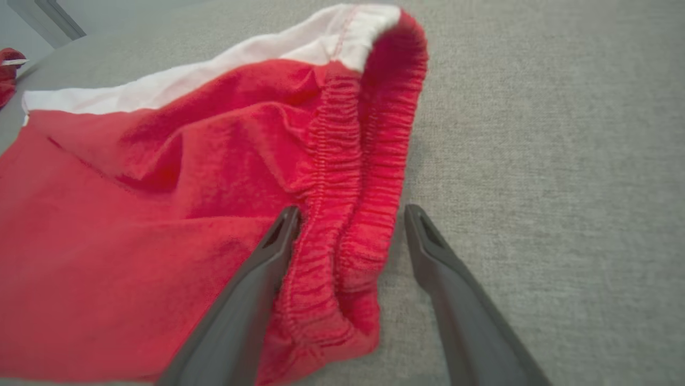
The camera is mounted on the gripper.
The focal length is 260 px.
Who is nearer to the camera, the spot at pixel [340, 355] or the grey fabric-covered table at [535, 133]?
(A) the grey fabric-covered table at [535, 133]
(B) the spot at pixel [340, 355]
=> B
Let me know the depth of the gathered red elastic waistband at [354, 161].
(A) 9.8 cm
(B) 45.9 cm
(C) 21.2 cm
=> A
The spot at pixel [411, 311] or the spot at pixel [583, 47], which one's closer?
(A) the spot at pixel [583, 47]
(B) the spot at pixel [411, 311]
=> B
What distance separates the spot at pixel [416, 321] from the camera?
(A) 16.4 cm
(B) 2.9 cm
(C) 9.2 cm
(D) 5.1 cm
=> C
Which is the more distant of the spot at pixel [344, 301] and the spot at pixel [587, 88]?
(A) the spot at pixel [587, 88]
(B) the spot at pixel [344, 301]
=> A
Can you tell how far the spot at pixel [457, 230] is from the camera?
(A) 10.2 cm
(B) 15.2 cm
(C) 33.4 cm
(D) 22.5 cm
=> A
